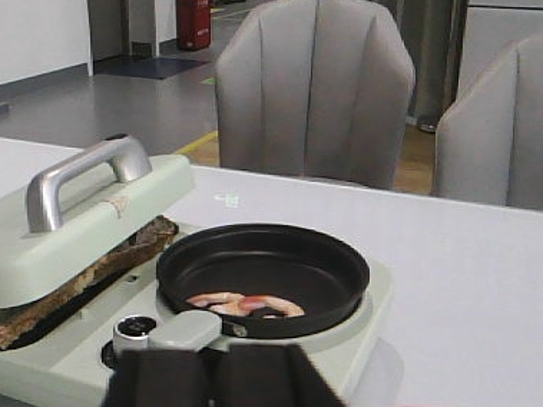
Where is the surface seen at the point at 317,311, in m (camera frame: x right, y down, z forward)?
(0.034, 0.080, 0.531)

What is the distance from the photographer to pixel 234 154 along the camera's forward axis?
6.000 feet

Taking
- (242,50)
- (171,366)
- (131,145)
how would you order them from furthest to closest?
(242,50) → (131,145) → (171,366)

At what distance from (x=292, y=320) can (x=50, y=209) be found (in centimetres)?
18.0

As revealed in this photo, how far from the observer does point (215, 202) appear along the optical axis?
2.923 feet

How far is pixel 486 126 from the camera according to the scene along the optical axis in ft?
4.20

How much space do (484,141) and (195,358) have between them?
1.24 m

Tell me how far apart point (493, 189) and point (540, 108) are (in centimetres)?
15.9

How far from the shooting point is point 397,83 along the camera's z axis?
1695 millimetres

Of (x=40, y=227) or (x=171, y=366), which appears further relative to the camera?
(x=40, y=227)

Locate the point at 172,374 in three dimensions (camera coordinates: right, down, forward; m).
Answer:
(-0.014, 0.025, 0.100)

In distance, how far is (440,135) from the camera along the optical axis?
4.185 feet

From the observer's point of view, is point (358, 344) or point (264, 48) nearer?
point (358, 344)

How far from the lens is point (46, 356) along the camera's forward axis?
456mm

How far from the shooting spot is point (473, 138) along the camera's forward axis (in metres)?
1.27

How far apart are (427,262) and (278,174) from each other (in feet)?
3.84

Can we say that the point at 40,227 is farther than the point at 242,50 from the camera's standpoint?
No

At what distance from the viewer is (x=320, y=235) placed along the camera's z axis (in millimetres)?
604

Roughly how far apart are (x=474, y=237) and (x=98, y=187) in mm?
442

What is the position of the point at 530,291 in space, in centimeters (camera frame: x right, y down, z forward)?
(24.0, 8.2, 69.4)

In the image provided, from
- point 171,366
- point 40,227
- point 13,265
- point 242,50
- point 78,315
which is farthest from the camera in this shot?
point 242,50

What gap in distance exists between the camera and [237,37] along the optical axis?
178.4cm

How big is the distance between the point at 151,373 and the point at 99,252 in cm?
40.9
